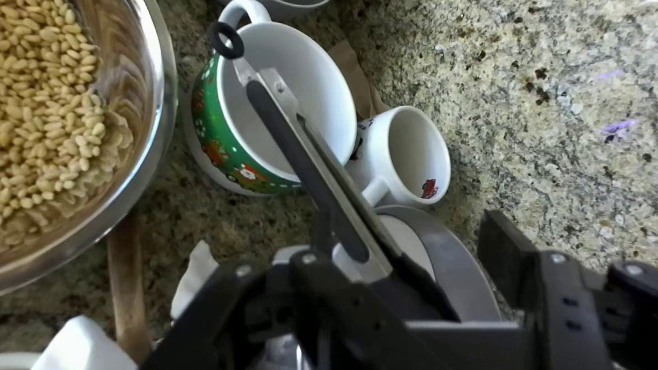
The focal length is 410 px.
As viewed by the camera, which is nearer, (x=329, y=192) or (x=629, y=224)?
(x=329, y=192)

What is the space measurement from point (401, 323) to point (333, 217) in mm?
93

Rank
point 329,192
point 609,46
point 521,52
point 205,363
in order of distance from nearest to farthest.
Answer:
point 205,363 → point 329,192 → point 609,46 → point 521,52

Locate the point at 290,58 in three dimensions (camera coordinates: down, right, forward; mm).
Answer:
(-99, -30, 321)

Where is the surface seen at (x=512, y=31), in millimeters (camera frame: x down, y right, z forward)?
(-134, 160, 359)

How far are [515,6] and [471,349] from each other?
35.0cm

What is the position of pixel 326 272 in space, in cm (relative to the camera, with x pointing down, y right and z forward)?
(2.4, -0.1, 11.4)

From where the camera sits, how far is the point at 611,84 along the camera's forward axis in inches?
12.57

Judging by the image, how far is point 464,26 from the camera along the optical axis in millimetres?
387

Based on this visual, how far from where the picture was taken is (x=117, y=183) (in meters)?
0.221

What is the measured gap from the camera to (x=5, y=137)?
234mm

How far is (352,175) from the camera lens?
34.0 centimetres

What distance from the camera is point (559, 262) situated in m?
0.119

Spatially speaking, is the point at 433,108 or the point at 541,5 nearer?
the point at 541,5

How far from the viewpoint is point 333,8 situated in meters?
0.474

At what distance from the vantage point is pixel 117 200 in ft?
0.696

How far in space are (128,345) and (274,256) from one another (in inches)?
5.31

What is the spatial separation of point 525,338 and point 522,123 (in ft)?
1.048

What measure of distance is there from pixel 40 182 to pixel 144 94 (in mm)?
76

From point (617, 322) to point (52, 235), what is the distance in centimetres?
22.7

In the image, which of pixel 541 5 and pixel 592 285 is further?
pixel 541 5

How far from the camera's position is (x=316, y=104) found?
34.0cm

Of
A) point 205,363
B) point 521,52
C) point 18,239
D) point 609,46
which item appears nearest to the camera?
point 205,363
